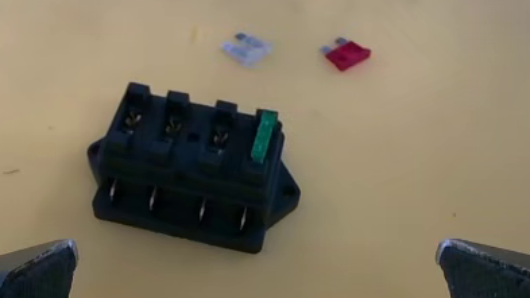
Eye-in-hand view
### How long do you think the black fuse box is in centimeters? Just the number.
8.2

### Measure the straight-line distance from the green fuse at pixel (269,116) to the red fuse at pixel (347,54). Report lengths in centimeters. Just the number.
9.9

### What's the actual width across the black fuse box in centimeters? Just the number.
4.7

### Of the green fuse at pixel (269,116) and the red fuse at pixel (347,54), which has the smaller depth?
green fuse

